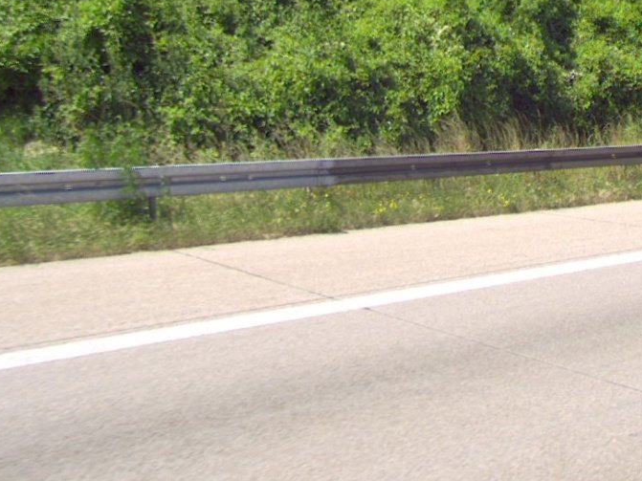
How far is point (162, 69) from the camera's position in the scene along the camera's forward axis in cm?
1384

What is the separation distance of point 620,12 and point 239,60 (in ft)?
39.1

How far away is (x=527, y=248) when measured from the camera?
917 centimetres

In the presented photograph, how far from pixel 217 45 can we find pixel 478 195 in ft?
20.1

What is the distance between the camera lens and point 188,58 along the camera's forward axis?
14183 mm

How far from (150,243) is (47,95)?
15.7 ft

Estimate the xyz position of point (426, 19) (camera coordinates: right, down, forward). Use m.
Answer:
(1.88, -3.80, 16.65)

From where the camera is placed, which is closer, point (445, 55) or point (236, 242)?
point (236, 242)

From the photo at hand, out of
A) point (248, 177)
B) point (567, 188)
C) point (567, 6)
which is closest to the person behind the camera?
point (248, 177)

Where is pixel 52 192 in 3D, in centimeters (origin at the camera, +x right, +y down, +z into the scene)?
(-252, -46, 932)

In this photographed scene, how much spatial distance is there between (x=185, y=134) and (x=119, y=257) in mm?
4580

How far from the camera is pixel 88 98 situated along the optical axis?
13142 millimetres

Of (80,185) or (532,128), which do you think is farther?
(532,128)

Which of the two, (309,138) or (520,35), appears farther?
(520,35)

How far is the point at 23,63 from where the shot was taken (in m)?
13.7

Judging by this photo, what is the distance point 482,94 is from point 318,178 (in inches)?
238

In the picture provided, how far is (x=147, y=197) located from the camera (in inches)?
407

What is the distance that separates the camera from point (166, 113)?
13265 millimetres

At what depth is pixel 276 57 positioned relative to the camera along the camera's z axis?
48.5 feet

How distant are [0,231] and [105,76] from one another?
4.69m

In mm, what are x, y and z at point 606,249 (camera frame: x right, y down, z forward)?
(2729, 97, 8979)

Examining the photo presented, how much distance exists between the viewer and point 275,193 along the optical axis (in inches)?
436

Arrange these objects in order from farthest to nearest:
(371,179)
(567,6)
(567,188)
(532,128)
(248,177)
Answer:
(567,6) → (532,128) → (567,188) → (371,179) → (248,177)
